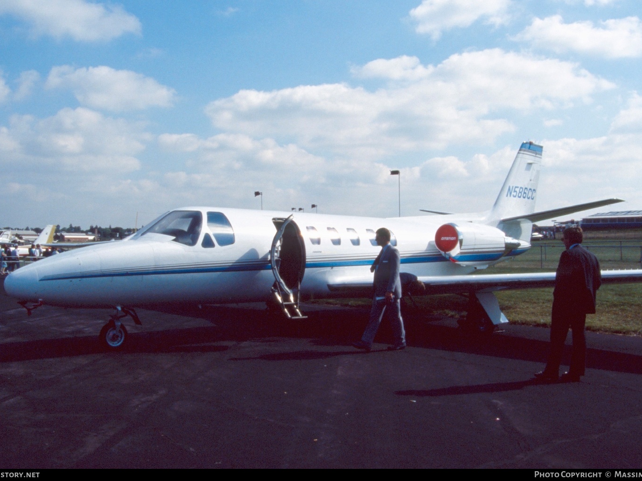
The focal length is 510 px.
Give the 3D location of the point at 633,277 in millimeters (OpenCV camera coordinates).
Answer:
(5164, 618, 8305)

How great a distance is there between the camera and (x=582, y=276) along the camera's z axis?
6.06 metres

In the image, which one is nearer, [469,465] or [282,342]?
[469,465]

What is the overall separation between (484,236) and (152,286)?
838 centimetres

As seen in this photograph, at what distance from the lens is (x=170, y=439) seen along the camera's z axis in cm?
428

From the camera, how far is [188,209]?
892 cm

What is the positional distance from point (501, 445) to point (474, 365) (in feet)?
9.87

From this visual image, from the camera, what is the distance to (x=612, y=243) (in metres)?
46.6

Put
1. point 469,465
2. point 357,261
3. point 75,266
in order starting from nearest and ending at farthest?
1. point 469,465
2. point 75,266
3. point 357,261

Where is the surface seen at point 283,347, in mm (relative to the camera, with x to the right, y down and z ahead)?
(-616, 1774, 8375)

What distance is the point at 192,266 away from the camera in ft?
27.3

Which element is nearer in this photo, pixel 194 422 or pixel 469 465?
pixel 469 465

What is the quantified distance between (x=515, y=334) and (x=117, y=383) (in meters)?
7.02

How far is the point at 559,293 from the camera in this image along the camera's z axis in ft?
20.3

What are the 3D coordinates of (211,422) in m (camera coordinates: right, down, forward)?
(-1.02, 1.70, 4.74)

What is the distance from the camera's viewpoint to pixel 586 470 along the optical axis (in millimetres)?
3641

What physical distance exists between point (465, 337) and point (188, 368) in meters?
5.17

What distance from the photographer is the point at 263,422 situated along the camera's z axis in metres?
4.73

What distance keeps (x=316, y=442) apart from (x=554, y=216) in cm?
1104

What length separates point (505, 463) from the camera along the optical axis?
3.77 metres

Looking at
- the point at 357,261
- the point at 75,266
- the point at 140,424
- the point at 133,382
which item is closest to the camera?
the point at 140,424

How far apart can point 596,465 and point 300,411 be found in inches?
103

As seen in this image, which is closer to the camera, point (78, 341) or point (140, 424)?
point (140, 424)
